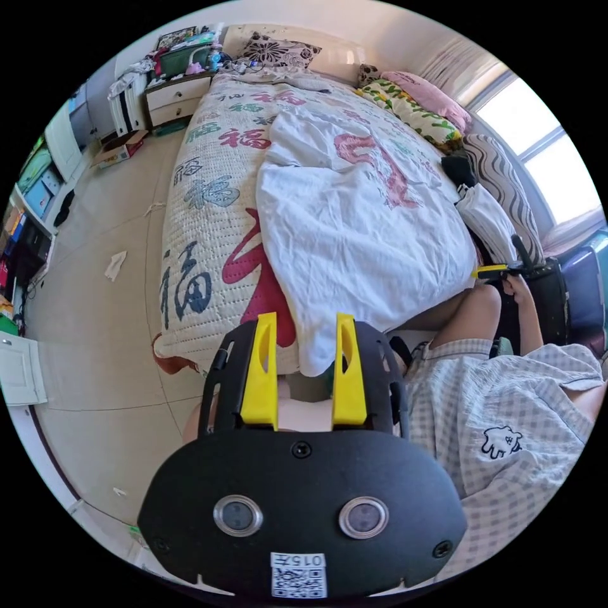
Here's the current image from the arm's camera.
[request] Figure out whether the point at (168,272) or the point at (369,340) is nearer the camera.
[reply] point at (369,340)
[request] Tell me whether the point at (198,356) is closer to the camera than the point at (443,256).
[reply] yes
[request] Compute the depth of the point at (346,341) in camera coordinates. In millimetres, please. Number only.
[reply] 97
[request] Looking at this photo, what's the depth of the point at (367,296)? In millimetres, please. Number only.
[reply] 224
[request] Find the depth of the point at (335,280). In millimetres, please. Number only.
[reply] 206
